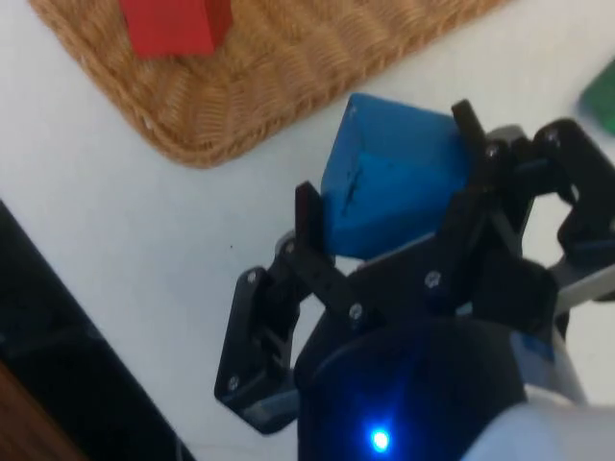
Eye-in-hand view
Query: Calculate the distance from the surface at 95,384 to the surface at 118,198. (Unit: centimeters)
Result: 144 cm
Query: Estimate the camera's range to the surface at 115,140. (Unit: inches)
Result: 18 in
